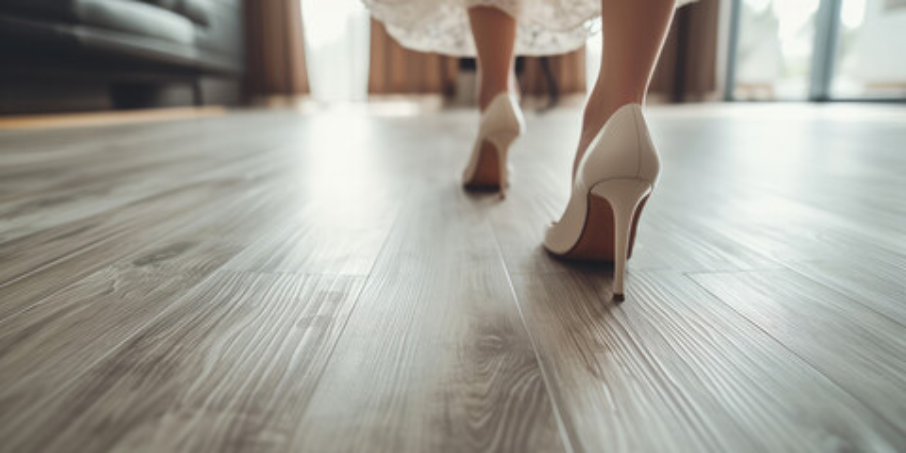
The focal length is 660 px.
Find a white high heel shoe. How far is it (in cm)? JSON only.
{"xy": [608, 195], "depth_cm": 53.5}
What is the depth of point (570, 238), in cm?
59.1
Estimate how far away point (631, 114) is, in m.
0.54
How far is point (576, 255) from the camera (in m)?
0.60
